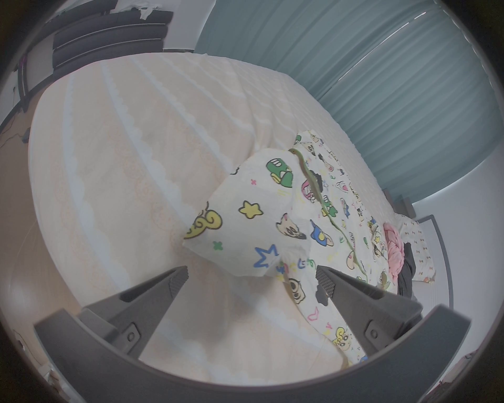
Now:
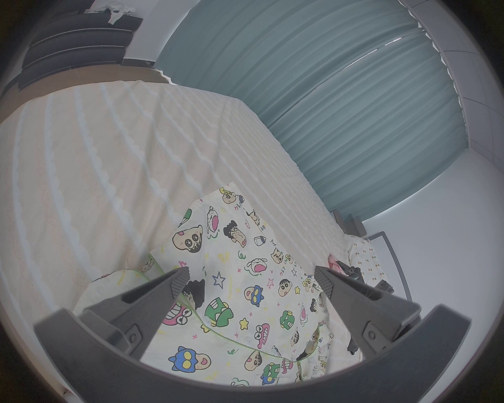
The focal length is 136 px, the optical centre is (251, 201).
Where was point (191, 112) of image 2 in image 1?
[259, 78]
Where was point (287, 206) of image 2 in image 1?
[348, 165]
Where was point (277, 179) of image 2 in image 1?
[336, 141]
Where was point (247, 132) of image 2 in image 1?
[303, 100]
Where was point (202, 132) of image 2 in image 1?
[274, 93]
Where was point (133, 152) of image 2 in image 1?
[233, 94]
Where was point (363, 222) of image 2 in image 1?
[413, 204]
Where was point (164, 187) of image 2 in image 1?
[264, 120]
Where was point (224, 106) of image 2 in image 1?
[279, 78]
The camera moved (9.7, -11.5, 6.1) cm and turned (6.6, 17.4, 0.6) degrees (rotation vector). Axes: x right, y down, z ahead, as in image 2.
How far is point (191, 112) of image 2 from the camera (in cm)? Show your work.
Match in image 1: (259, 78)
Lens distortion: too large to triangulate
Depth: about 38.6 cm
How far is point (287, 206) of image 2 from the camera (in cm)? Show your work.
Match in image 1: (348, 165)
Lens distortion: too large to triangulate
Depth: about 55.6 cm
